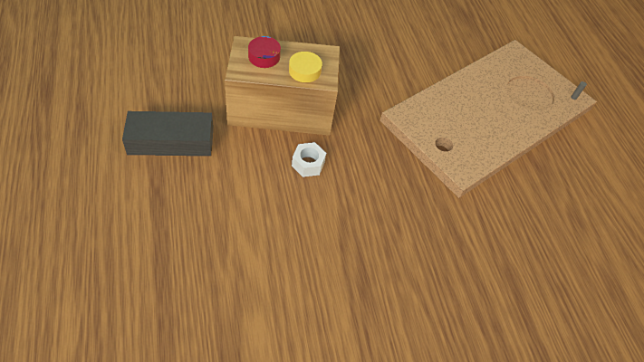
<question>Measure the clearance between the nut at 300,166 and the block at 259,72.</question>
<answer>Around 0.8 inches.</answer>
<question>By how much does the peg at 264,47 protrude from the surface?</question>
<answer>Around 0.4 inches.</answer>
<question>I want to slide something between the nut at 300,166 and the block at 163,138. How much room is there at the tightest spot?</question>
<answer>Around 2.8 inches.</answer>
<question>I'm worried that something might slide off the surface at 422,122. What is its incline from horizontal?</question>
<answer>Around 0 deg.</answer>
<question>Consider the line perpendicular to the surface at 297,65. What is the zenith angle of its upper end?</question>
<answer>Around 1 deg.</answer>
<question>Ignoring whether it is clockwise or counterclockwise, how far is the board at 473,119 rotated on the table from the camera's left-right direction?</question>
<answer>Around 38 deg.</answer>
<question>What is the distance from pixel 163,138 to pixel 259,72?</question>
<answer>Around 3.9 inches.</answer>
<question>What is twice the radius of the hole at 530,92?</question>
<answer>Around 1.8 inches.</answer>
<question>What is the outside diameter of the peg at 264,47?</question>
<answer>Around 1.1 inches.</answer>
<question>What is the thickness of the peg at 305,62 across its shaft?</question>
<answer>Around 1.1 inches.</answer>
